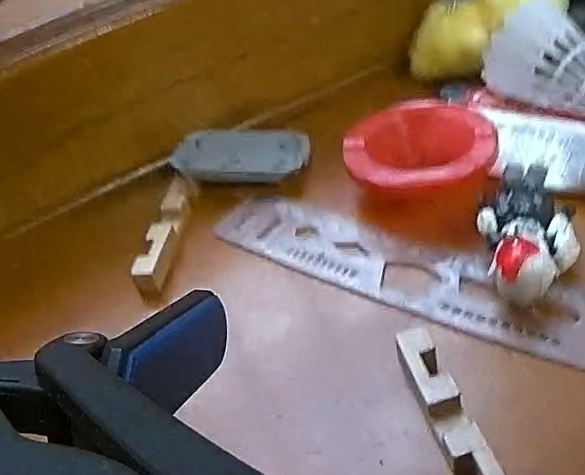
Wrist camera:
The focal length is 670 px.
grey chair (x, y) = Can't see any grey chair
ruler position in the image = (430,295)
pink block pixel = Pink block not visible
distance from camera to the notched wood block at (443,407) = 7.9 inches
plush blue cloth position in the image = Not in this picture
